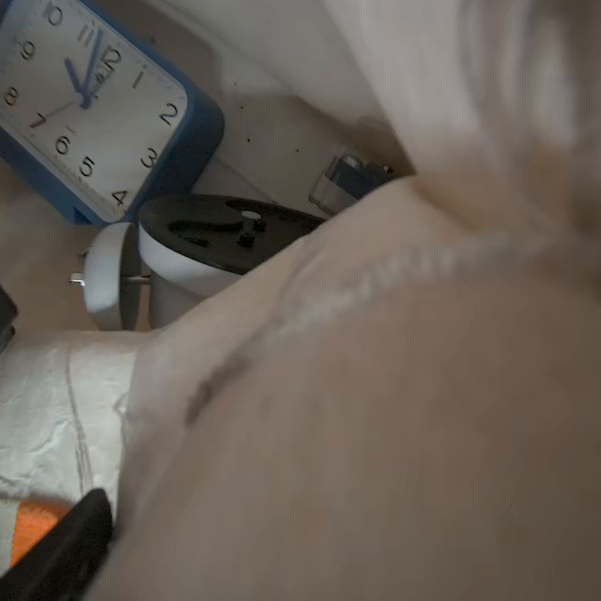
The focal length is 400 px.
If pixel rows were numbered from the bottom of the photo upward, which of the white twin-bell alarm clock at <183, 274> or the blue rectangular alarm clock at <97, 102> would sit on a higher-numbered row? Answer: The blue rectangular alarm clock.
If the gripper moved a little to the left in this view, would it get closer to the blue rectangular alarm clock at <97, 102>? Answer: Yes.
